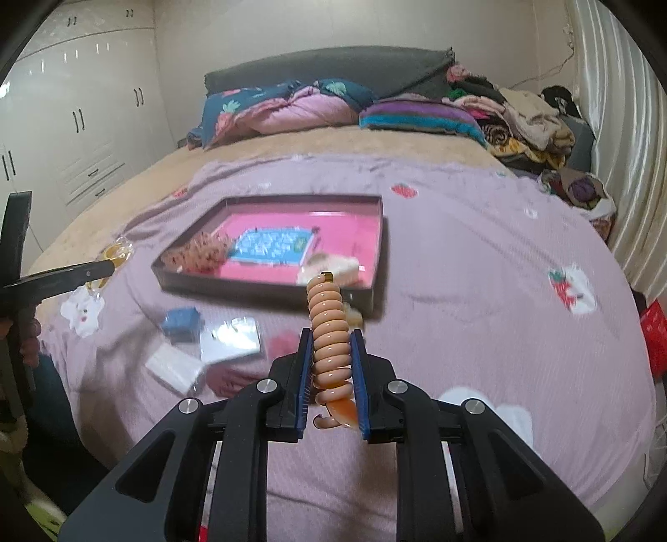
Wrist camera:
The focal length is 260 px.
[request] What's the length of the vector from the surface at x=197, y=79 to the surface at x=539, y=171 in cm? Just the number.
[reply] 311.0
[request] What's the length of the vector from the surface at x=460, y=121 to the surface at x=329, y=97 in cm? Just the number.
[reply] 68.6
[request] What's the length of the vector from the surface at x=520, y=236 to the surface at x=270, y=334 in cm? Just the number.
[reply] 40.6
[request] Please report the distance between the lens and the surface at x=197, y=79. Use cm. Just the number.
[reply] 178.2
